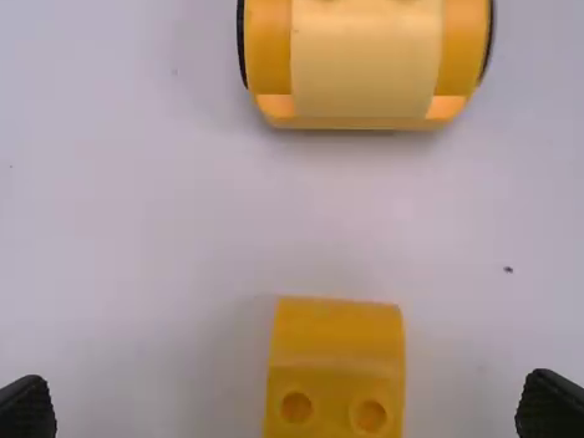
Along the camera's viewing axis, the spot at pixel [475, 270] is five inches out.
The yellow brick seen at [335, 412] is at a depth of four inches.
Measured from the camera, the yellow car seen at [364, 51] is four inches away.
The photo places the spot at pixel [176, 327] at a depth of five inches.
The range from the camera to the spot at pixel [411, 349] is five inches.
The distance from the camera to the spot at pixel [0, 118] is six inches.
